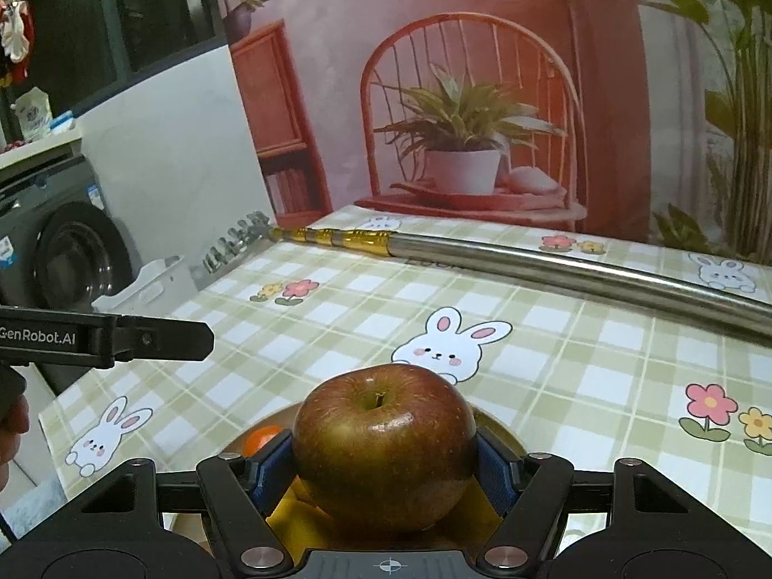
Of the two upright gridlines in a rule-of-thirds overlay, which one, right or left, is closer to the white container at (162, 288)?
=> Left
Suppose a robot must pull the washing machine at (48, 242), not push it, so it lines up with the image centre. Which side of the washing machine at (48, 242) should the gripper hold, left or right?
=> Right
